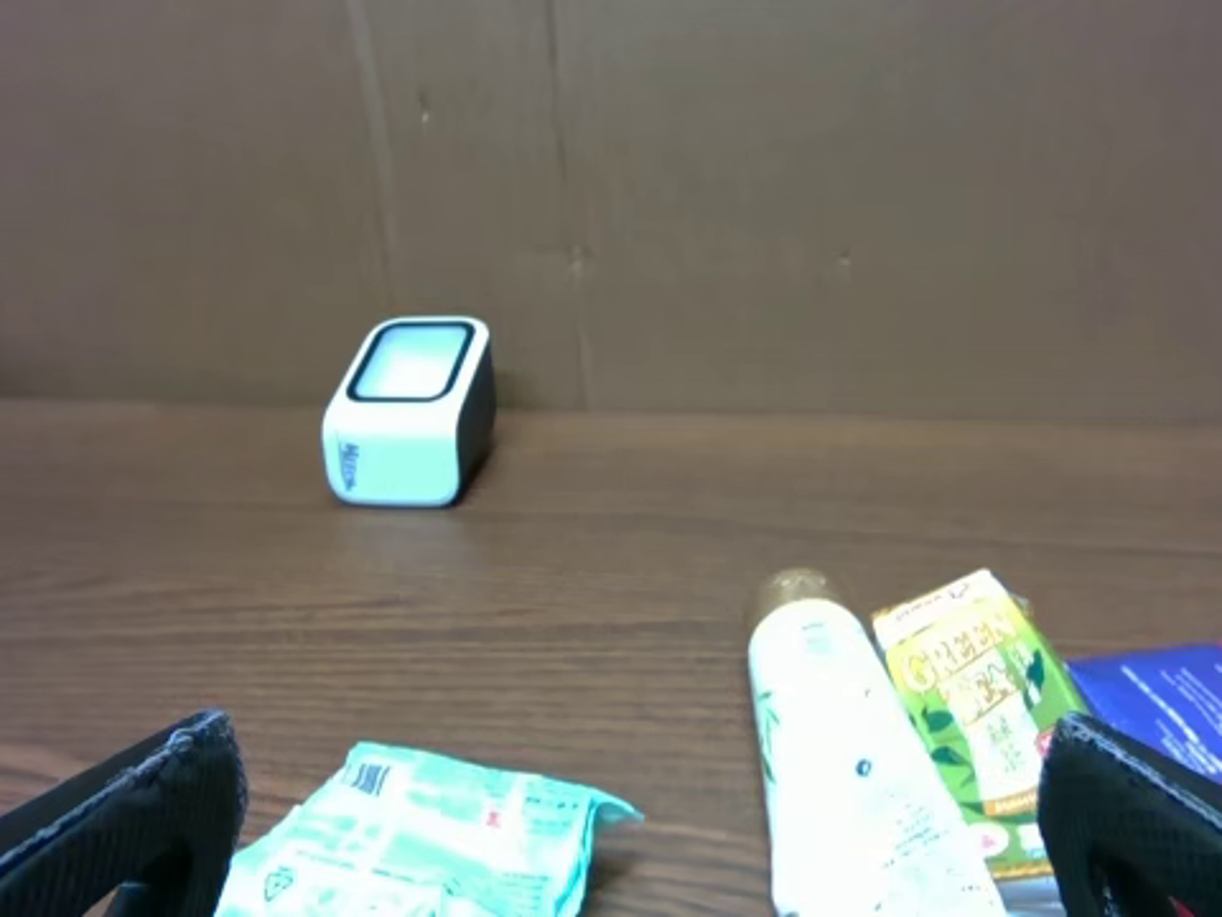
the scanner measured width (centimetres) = 11.2
